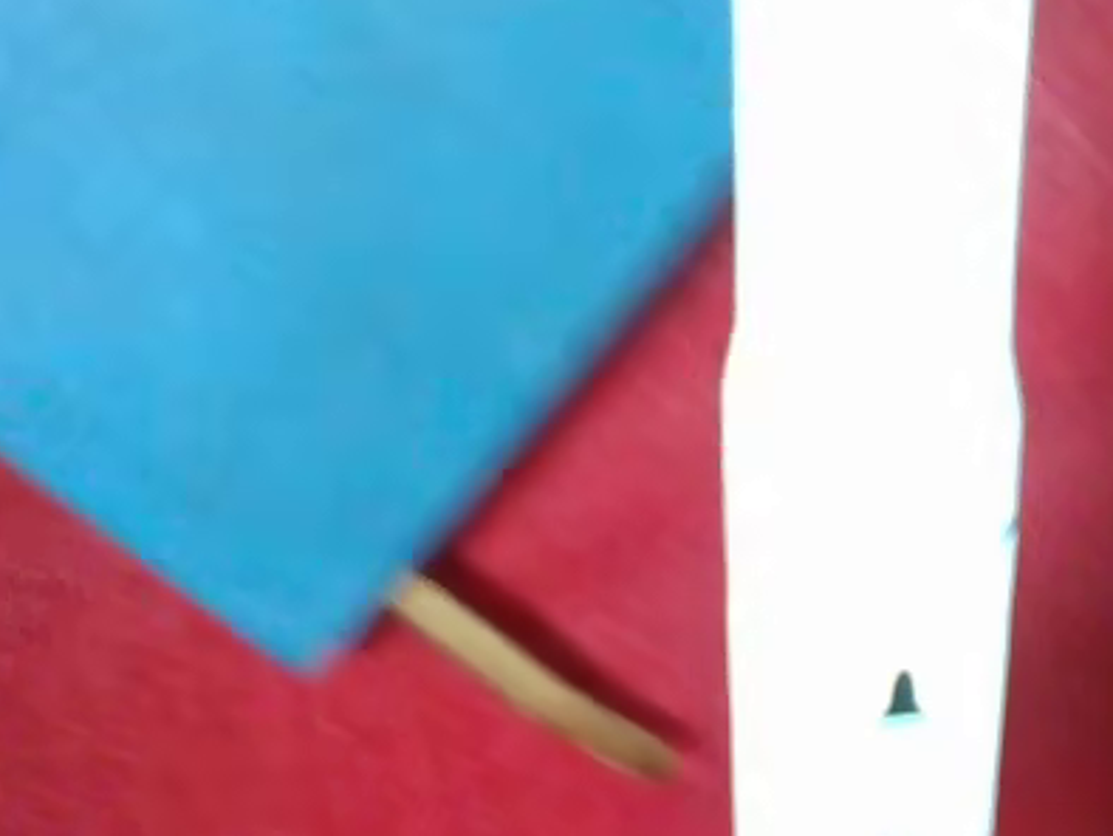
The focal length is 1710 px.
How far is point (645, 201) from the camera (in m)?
0.198
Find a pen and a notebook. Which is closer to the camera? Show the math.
Pen: pixel (874, 490), depth ≈ 9.0 cm
Notebook: pixel (298, 241), depth ≈ 19.7 cm
Comparison: 9.0 < 19.7
Answer: pen
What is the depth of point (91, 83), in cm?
19.0
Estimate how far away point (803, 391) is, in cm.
8.9
